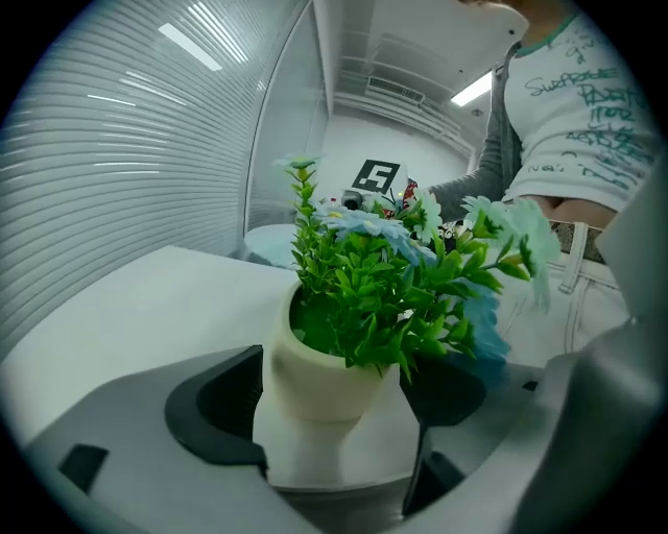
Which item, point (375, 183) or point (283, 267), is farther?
point (283, 267)

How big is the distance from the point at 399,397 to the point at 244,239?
0.710 metres

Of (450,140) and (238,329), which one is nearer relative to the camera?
(238,329)

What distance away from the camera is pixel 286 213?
150.7cm

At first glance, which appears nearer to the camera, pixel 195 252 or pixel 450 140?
pixel 195 252

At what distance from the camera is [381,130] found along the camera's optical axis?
2.349 metres

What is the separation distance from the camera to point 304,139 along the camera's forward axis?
4.443 ft

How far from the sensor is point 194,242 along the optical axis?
1.573 ft

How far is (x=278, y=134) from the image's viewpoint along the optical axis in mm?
829

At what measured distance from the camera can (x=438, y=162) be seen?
247.6cm

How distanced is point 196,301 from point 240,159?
2.432 feet

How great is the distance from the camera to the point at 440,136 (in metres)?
2.170

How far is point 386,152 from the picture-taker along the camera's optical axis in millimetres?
2493

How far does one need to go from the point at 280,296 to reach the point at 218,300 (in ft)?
0.315

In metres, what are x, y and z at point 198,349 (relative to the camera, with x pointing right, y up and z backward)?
(-0.145, -0.088, -0.127)

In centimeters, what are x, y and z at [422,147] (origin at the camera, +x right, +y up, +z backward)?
(172.5, 238.0, -241.4)

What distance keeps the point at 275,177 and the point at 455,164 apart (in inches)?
142.83

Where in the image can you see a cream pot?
(312, 382)
